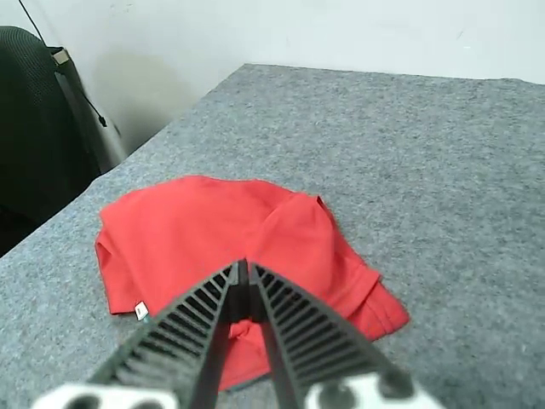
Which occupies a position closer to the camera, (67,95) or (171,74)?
(67,95)

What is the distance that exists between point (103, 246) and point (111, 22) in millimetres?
587

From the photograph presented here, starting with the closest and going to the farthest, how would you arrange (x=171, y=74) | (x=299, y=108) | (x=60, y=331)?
(x=60, y=331) → (x=299, y=108) → (x=171, y=74)

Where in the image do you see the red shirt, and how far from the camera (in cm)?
(230,247), 28.0 cm

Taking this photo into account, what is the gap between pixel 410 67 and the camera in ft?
1.584

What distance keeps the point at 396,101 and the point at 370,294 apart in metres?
0.268

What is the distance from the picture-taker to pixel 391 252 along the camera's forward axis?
30.0cm

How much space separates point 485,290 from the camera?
0.854ft

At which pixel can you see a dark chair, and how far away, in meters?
(33,128), 0.530 meters

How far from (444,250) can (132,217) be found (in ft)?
0.818

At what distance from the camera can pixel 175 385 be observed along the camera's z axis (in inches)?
3.04

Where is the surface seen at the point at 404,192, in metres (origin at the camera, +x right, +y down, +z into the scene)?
(0.119, -0.011, 0.342)

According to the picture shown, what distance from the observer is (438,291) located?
0.268 m

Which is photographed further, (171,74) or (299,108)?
(171,74)

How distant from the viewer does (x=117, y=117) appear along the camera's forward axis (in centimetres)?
96.1

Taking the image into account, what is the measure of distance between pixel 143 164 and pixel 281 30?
276 millimetres

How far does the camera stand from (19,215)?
819mm

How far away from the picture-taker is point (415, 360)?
0.238m

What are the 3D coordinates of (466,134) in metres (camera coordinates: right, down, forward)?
(0.193, -0.070, 0.381)
